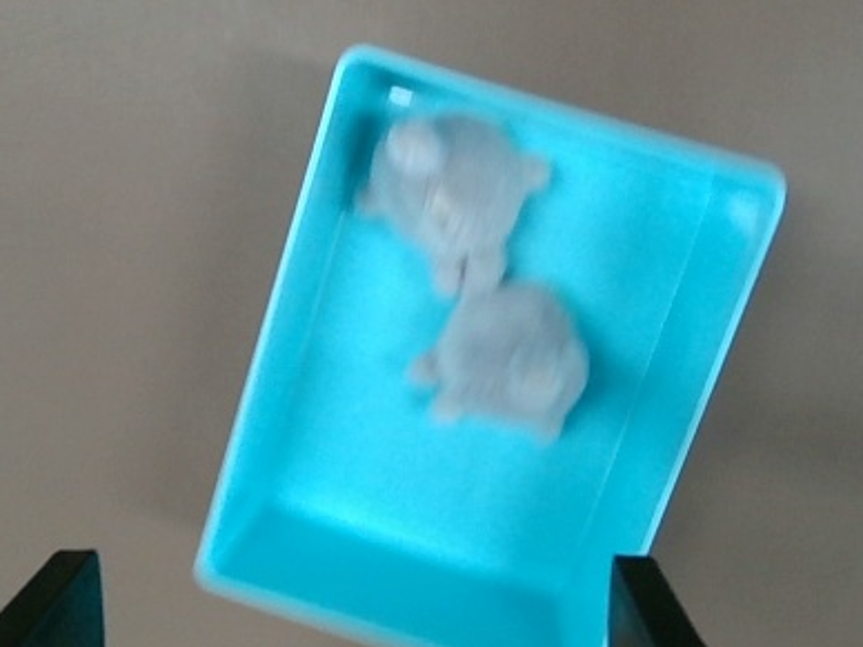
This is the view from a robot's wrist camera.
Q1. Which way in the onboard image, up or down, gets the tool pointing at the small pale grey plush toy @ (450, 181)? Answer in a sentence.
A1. Nudge it up.

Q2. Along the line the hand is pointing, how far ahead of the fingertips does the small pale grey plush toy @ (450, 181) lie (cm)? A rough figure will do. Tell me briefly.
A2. 32 centimeters from the fingertips.

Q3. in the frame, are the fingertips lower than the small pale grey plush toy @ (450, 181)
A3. Yes.

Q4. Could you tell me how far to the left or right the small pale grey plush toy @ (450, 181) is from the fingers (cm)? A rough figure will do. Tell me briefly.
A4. Something like 3 centimeters right.

